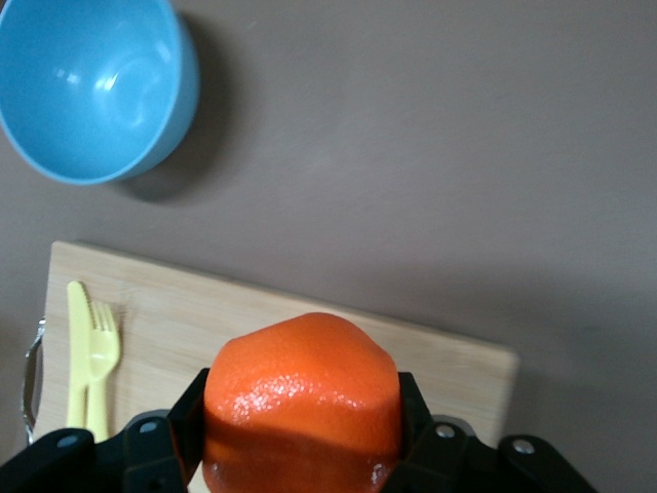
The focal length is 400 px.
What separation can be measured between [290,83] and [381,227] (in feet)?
0.374

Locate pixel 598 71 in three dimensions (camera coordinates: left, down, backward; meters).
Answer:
(-0.152, -0.102, -0.225)

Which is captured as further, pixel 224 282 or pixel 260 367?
pixel 224 282

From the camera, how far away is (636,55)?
0.723 feet

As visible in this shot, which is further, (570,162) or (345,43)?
(345,43)

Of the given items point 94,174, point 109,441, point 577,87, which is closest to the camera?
point 109,441

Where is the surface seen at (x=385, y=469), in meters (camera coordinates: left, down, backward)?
(-0.017, 0.069, -0.124)

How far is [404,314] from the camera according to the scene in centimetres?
25.7

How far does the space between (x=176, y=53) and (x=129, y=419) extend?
0.254 m

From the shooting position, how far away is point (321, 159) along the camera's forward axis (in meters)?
0.263

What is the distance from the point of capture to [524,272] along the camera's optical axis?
0.240 metres

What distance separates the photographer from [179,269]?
281mm

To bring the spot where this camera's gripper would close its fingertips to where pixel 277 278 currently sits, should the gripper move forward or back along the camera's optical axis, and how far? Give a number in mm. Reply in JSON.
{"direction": "forward", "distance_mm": 110}

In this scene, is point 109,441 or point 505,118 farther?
point 505,118

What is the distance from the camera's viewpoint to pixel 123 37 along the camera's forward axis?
0.868ft

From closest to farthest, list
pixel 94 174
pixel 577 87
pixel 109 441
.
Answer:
pixel 109 441 → pixel 577 87 → pixel 94 174

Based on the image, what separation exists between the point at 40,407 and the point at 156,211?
0.602 ft

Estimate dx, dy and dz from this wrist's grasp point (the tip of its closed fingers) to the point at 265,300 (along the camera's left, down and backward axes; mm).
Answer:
(34, -29, -100)

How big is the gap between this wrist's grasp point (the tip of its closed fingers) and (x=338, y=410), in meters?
0.047

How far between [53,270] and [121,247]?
54 millimetres

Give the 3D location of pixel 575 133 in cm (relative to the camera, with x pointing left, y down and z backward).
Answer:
(-14.2, -6.9, -22.9)

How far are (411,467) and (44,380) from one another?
1.085ft

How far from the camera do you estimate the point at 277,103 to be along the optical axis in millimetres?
268

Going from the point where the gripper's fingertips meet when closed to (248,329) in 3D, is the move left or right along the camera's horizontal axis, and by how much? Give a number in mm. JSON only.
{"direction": "left", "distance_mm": 45}

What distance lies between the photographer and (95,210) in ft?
0.999

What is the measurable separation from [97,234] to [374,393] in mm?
271

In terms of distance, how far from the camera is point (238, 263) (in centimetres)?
28.0
